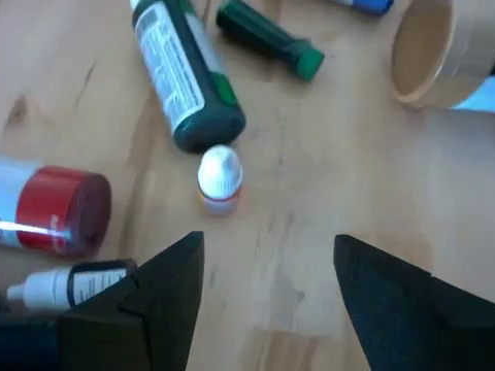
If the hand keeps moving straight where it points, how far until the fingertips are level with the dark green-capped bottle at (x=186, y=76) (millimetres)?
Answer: about 54 millimetres
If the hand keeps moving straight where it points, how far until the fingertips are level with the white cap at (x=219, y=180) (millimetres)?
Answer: about 20 millimetres
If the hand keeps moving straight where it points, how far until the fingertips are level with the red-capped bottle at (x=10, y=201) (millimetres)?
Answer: about 13 millimetres
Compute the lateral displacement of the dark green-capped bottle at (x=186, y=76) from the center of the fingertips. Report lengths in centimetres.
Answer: left 3.3 centimetres
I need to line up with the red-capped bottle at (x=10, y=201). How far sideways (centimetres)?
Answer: left 9.2 centimetres
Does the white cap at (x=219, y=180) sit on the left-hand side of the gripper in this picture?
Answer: yes
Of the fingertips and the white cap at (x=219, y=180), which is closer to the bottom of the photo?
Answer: the fingertips
